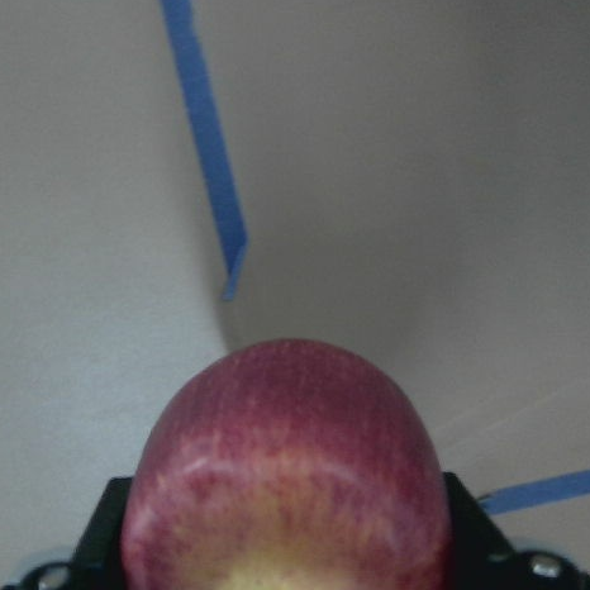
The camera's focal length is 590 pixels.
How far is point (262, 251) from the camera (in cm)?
21.2
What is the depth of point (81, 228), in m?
0.213
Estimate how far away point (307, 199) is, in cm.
20.8
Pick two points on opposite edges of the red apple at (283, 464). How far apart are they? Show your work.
True size ~ 6.7 cm
Edge pixels: (139, 464), (437, 464)
Size in pixels = 437 - 139 = 298 px
